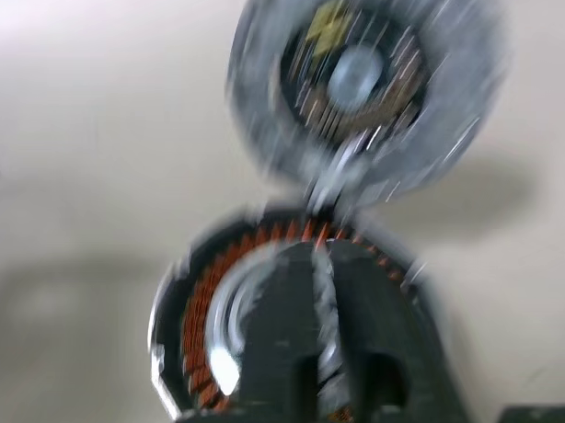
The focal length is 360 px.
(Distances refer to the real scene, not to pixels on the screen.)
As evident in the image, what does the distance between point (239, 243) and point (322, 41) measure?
0.236ft

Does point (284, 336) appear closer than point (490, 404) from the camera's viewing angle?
Yes

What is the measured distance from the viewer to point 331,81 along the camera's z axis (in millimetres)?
119

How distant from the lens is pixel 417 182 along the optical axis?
12.4 centimetres

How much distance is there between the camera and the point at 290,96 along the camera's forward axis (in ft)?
0.400

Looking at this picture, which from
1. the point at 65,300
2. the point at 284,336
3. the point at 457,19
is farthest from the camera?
the point at 65,300

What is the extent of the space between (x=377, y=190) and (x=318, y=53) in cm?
5.0

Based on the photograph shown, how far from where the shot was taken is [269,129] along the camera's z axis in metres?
0.126

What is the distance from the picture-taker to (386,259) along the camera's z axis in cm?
12.0

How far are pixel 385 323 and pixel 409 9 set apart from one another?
91mm

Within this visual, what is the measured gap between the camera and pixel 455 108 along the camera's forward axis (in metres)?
0.114

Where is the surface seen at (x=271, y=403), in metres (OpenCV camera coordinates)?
(-0.002, 0.029, 0.054)

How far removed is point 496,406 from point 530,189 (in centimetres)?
9.7

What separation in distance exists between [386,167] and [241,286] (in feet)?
0.207

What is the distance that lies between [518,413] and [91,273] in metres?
0.169

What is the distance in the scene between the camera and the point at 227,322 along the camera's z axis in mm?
119

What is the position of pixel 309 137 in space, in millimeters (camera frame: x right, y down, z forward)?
(9, -23, 113)

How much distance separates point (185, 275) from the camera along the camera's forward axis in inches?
4.87

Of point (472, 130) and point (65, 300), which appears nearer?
point (472, 130)

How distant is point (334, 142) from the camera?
0.115 meters

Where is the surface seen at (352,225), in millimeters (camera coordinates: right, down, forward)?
(24, 5, 123)

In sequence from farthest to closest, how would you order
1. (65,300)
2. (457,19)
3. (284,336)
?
(65,300), (457,19), (284,336)
